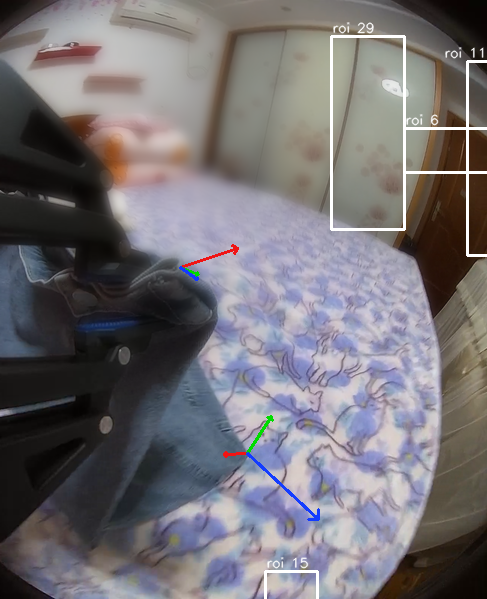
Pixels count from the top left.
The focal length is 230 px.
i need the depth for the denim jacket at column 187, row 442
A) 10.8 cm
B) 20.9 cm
B) 20.9 cm
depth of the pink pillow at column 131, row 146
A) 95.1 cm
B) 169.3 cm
A) 95.1 cm
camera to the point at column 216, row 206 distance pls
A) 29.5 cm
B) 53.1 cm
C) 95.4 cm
C) 95.4 cm
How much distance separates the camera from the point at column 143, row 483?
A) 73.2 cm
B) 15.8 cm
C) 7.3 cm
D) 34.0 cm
B) 15.8 cm
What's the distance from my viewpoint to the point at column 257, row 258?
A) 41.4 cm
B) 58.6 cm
B) 58.6 cm
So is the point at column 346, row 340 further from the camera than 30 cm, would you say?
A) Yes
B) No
A) Yes
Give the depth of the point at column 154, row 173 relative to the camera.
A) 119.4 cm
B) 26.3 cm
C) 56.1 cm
A) 119.4 cm
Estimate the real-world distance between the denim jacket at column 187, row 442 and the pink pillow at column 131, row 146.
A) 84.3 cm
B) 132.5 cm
B) 132.5 cm
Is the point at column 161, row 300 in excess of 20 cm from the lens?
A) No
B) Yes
A) No
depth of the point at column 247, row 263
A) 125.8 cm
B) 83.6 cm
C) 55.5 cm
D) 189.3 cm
C) 55.5 cm
